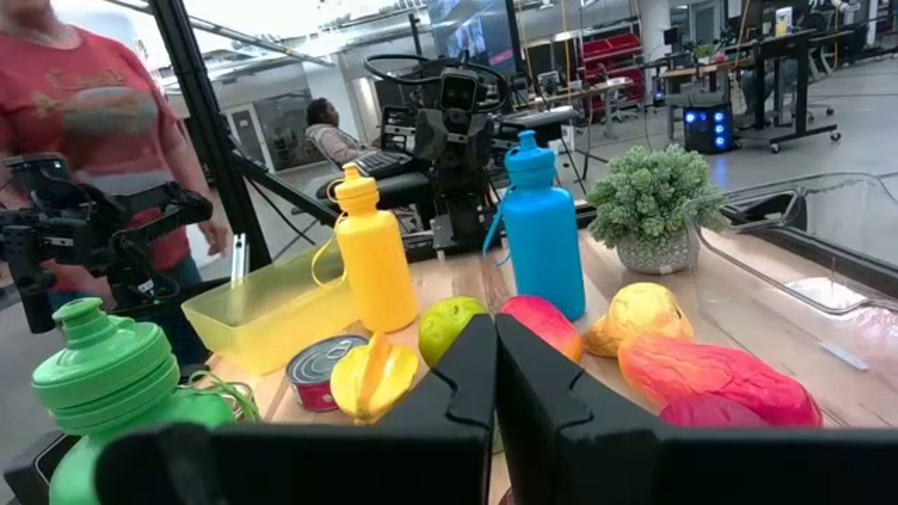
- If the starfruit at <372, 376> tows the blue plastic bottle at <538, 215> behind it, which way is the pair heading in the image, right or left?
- Left.
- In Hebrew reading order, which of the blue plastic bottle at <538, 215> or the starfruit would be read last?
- The starfruit.
